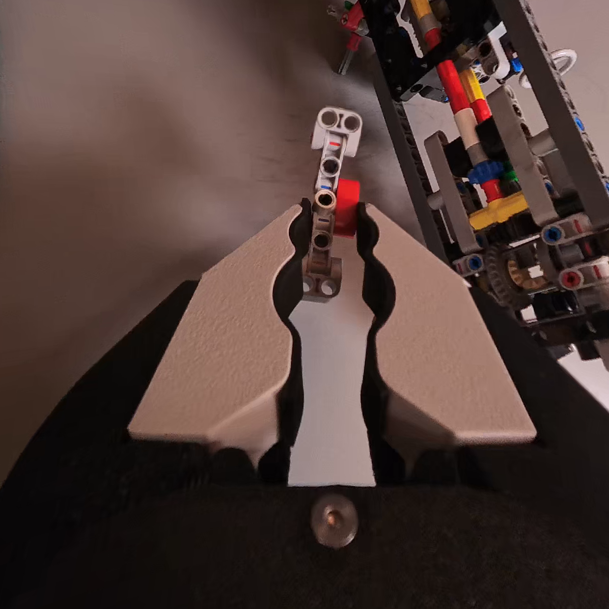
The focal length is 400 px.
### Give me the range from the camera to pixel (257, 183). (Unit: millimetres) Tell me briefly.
About 202mm from the camera.

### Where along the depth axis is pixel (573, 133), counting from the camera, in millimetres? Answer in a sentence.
It's about 115mm away.

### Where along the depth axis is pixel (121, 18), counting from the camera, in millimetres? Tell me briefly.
About 203mm.

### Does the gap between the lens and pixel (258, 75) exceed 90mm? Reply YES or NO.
YES.

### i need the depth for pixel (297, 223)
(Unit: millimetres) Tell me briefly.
117mm.

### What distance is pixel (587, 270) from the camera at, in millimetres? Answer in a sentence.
The camera is 122mm from pixel (587, 270).

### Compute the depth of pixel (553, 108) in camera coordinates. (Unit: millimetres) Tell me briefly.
Roughly 118mm from the viewpoint.

